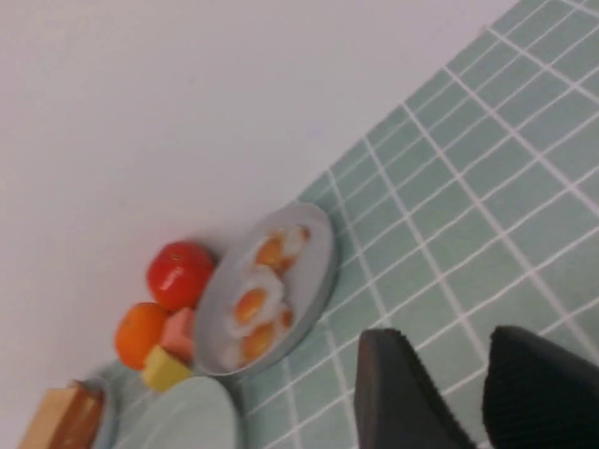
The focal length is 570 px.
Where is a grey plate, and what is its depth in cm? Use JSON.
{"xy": [309, 276], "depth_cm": 50.9}
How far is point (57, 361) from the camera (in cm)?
77.3
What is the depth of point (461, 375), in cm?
33.5
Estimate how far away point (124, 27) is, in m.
0.513
